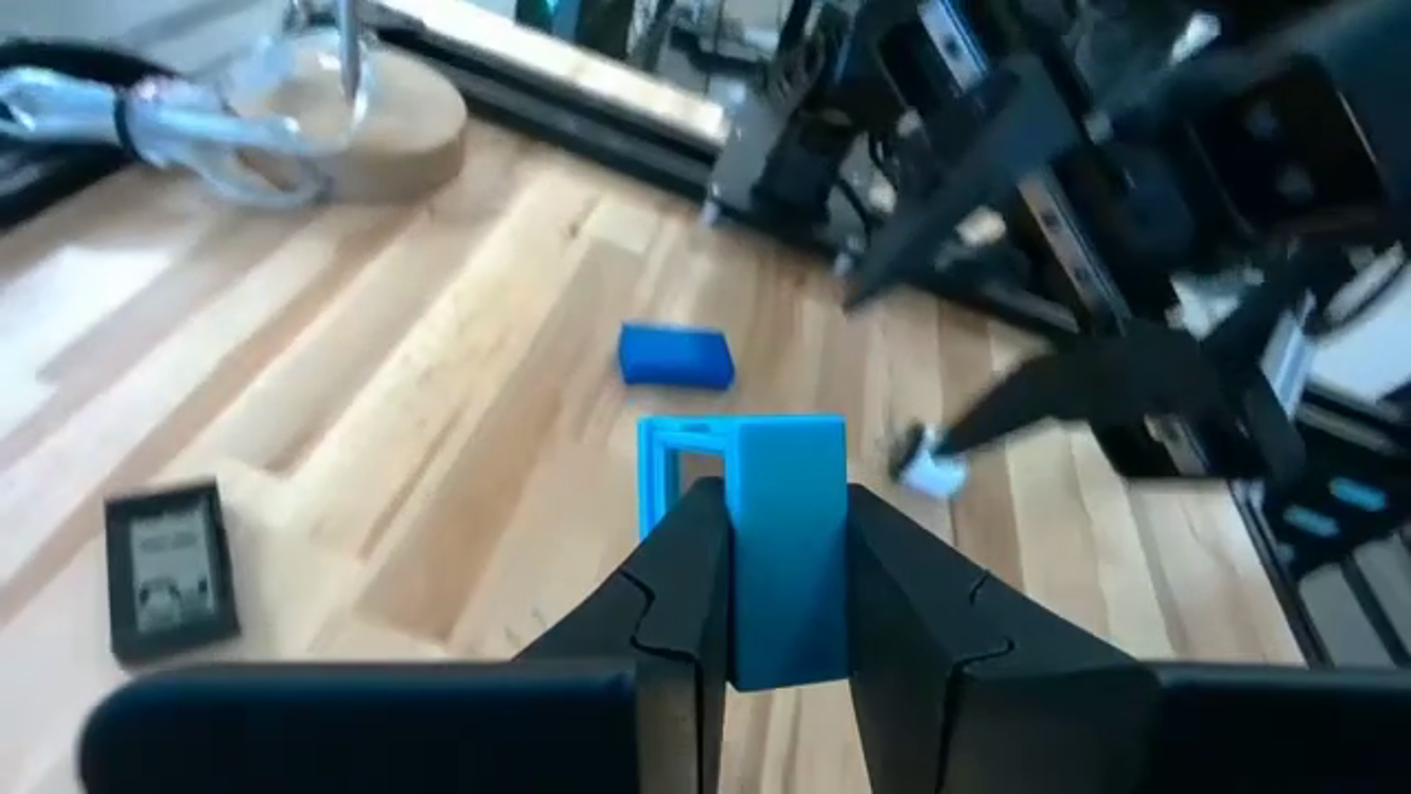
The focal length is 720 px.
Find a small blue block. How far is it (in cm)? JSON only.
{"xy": [669, 356], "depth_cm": 40.4}
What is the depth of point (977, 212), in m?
0.199
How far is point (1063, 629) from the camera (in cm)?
6.4
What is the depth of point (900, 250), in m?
0.194
